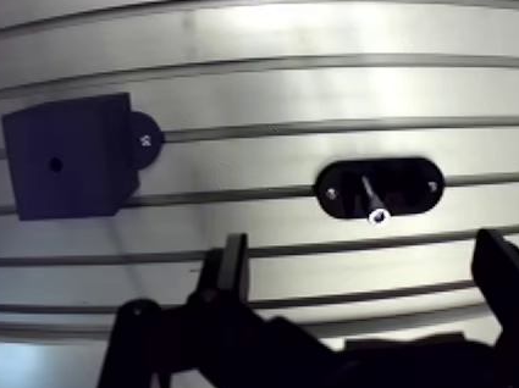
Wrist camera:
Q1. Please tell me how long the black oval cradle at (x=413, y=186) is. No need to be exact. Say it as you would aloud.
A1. Eleven centimetres

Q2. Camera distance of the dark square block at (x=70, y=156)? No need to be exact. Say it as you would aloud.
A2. Twenty-eight centimetres

